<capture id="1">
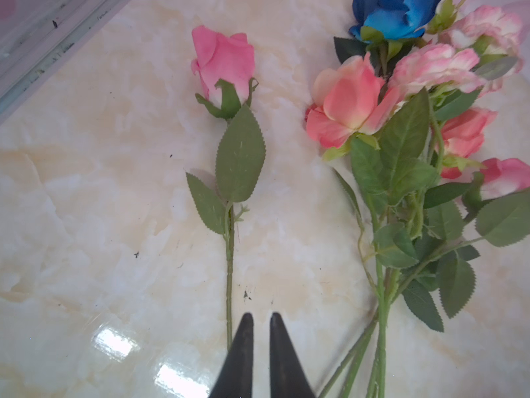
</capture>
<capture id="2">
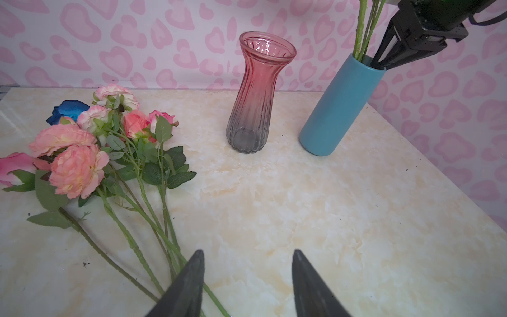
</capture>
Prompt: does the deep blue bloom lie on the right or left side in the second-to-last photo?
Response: right

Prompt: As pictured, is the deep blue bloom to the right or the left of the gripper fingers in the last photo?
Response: left

